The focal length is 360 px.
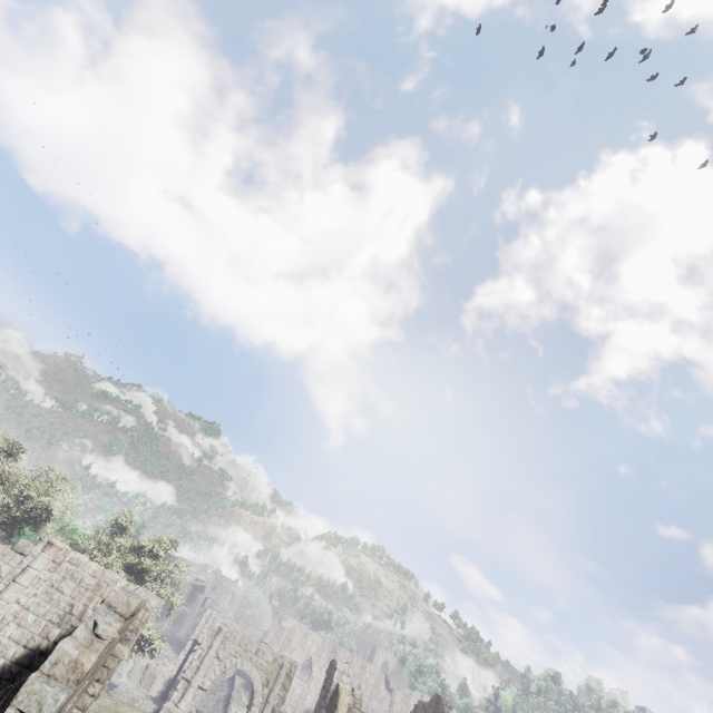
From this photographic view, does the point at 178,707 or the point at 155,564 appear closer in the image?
the point at 155,564

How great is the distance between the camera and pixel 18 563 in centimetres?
1550

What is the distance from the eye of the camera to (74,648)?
6.94 meters

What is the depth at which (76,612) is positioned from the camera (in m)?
15.4

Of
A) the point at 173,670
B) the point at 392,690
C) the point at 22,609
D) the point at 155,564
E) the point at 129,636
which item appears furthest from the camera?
the point at 392,690

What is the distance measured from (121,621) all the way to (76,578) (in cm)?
1064

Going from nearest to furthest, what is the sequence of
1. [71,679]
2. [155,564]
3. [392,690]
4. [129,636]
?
[71,679] < [129,636] < [155,564] < [392,690]

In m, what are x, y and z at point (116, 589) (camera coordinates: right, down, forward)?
(-6.04, 5.87, 8.97)

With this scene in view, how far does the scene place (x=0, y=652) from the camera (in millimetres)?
14062

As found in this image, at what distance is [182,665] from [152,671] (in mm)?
20410

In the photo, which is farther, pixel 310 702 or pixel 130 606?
pixel 310 702

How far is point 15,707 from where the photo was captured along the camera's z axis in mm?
6070

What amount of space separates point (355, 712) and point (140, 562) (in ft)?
51.4

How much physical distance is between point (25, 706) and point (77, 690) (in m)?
2.11

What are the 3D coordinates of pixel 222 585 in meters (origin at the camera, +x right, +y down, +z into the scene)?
(-23.97, 40.88, 63.66)

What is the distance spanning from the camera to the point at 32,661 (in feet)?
46.8

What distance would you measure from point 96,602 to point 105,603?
1013 cm

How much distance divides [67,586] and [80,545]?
9.00m

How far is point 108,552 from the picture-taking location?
2227 cm

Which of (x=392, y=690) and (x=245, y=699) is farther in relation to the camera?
(x=392, y=690)

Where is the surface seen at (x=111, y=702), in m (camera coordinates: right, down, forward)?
(-16.00, 22.64, 23.33)

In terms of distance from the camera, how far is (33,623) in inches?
583

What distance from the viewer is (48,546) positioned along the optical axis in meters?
15.8
